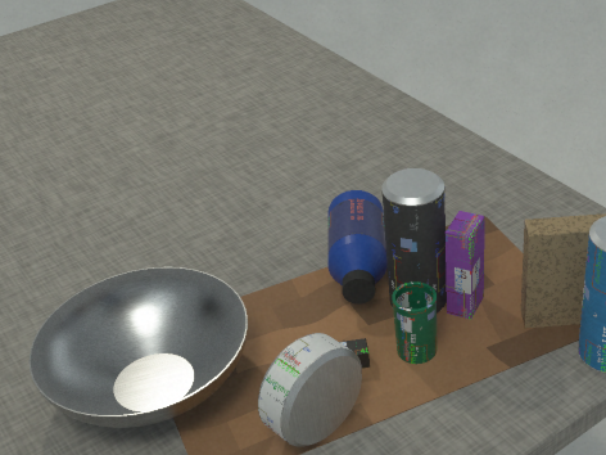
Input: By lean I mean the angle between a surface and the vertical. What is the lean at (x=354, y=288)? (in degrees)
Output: 0
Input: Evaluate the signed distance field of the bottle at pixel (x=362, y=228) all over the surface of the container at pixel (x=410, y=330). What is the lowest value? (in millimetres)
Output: 43
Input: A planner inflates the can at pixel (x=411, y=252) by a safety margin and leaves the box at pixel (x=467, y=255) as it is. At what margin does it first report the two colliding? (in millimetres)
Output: 4
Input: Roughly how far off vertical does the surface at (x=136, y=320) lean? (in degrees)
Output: 52
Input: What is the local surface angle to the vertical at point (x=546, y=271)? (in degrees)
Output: 0
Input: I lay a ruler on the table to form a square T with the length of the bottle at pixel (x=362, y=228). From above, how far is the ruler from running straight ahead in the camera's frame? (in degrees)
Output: 89
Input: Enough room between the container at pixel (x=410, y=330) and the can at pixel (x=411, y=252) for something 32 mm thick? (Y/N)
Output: N
